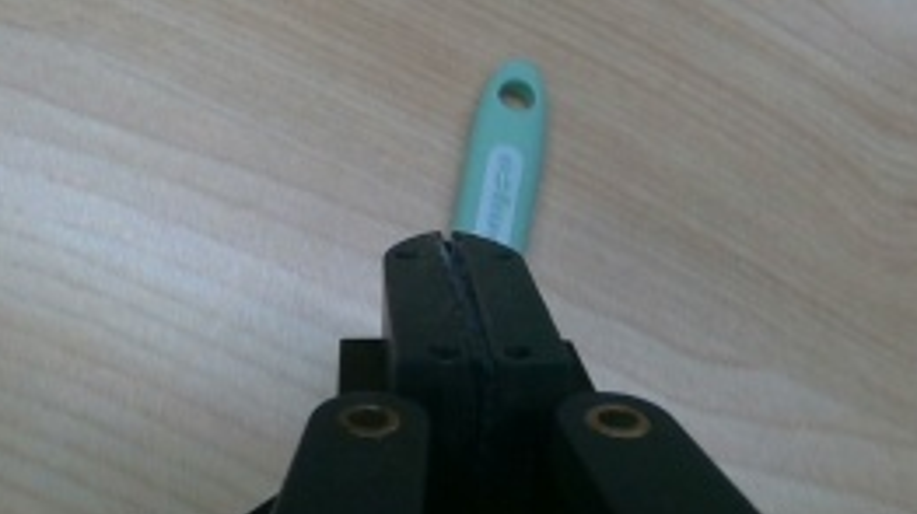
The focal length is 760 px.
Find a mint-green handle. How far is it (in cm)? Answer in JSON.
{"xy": [491, 208], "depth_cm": 14.8}
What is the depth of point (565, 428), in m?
0.073
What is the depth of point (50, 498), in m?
0.133
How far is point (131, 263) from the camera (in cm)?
14.5
